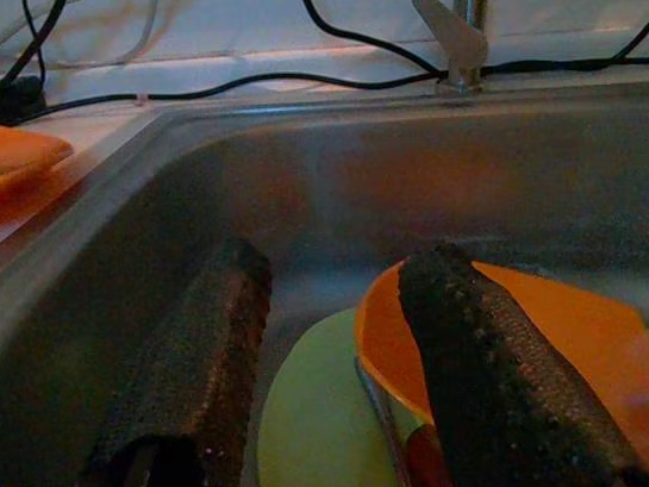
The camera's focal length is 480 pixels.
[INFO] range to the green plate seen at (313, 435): 31 cm
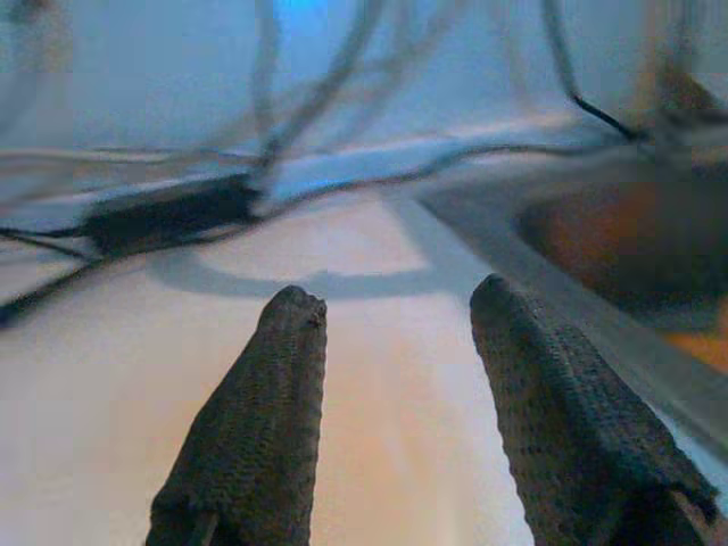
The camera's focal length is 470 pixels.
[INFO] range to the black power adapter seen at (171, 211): 36 cm
